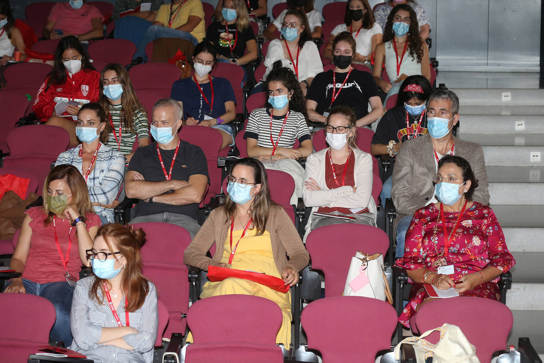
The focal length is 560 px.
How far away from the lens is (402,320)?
323 centimetres

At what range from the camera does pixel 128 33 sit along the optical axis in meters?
7.16

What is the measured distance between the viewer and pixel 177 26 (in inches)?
266

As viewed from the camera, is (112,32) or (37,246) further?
(112,32)

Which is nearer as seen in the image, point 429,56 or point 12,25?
point 12,25

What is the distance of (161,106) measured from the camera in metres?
4.24

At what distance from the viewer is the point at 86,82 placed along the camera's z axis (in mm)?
5445

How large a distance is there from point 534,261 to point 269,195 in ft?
6.90

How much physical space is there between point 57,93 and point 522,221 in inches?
171

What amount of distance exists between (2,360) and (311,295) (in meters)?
1.85

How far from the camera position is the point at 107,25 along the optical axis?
8.13 m

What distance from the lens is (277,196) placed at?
4.20 metres

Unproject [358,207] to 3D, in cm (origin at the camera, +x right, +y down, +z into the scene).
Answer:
(62, 18, 398)

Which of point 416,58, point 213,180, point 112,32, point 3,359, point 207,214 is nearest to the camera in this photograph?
point 3,359

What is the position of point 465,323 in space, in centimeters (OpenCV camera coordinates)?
(95, 70, 275)

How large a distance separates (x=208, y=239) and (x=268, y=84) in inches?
72.7

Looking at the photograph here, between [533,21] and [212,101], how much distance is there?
5137mm

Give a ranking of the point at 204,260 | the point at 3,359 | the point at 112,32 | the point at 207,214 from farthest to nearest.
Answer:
1. the point at 112,32
2. the point at 207,214
3. the point at 204,260
4. the point at 3,359

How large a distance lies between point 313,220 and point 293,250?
0.60m

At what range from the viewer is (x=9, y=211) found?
13.4ft

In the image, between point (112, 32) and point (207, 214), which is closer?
point (207, 214)

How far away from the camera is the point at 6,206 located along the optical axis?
13.4 feet

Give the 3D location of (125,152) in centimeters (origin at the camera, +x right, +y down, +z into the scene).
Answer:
(-124, -24, 473)
